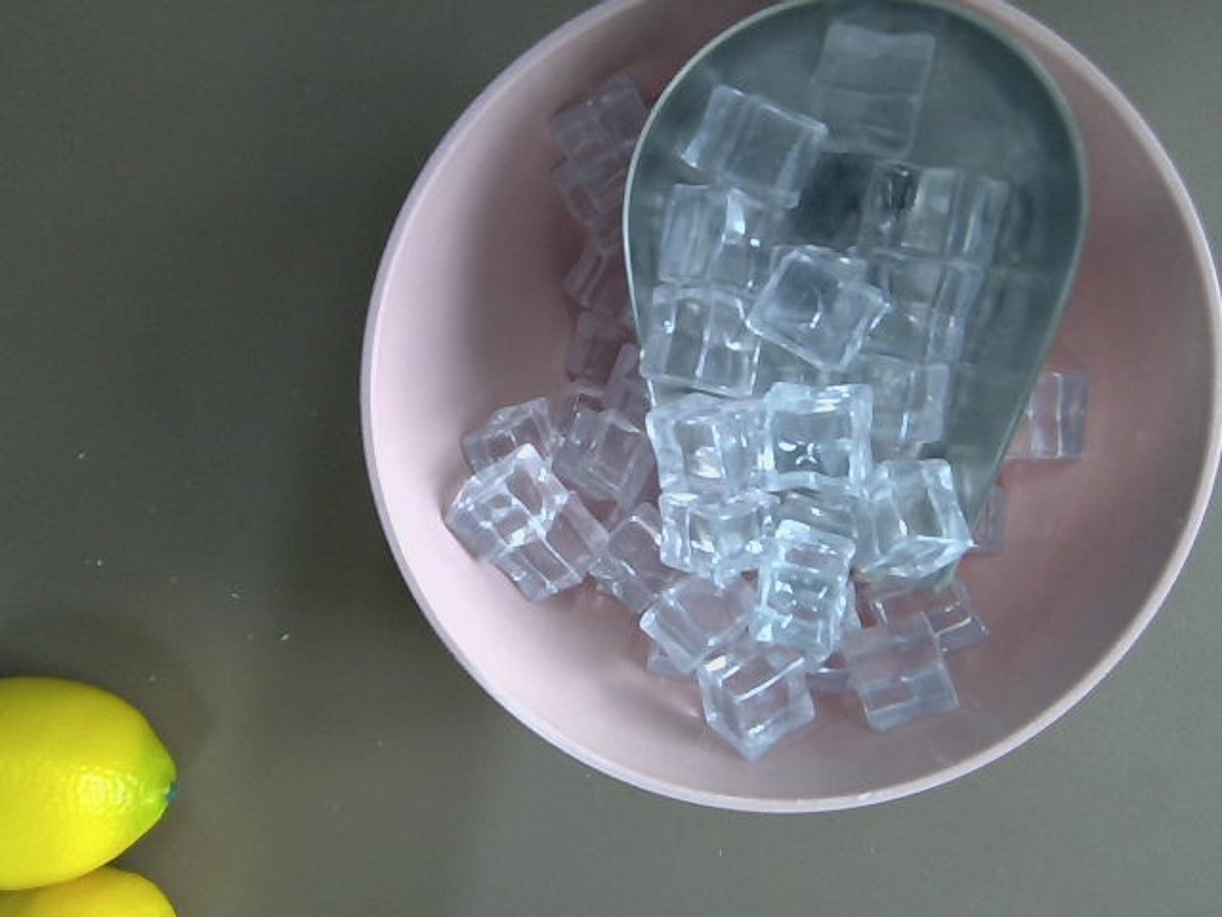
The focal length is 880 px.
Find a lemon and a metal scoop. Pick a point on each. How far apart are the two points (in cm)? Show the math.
Lemon: at (67, 772), depth ~ 28.5 cm
Metal scoop: at (1032, 153), depth ~ 19.0 cm
Gap across the image ~ 31.6 cm
Depth gap = 28.5 - 19.0 = 9.5 cm
Straight-line distance = sqrt(gap across the image**2 + depth gap**2) = sqrt(31.6**2 + 9.5**2) = 33.0 cm
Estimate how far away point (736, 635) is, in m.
0.24
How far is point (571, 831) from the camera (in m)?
0.33
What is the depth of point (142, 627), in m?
0.33
